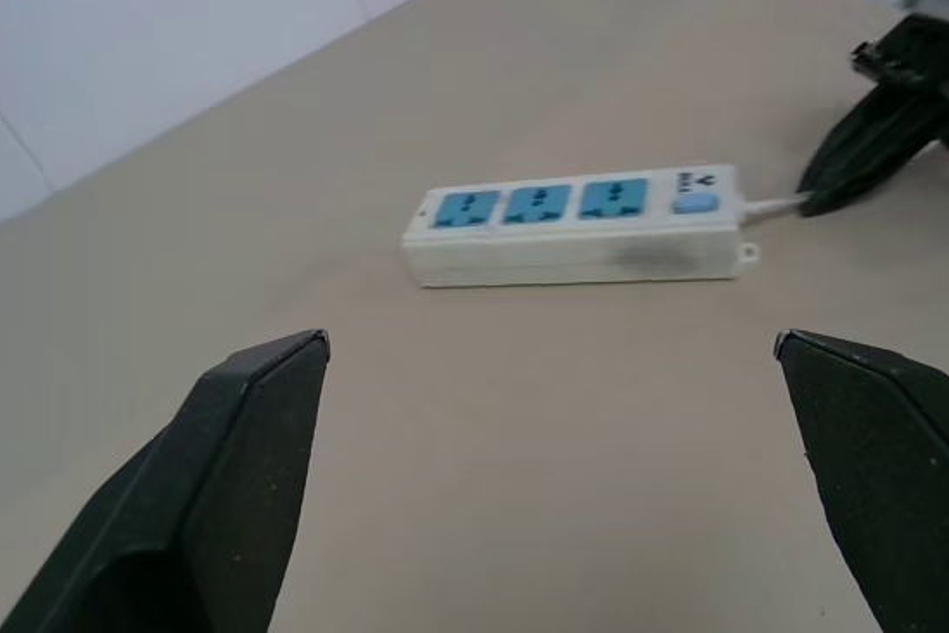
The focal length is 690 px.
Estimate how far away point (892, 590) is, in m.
0.075
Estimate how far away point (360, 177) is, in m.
0.491
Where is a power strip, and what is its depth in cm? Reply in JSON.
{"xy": [664, 223], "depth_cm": 31.3}
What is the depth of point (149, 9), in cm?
62.4
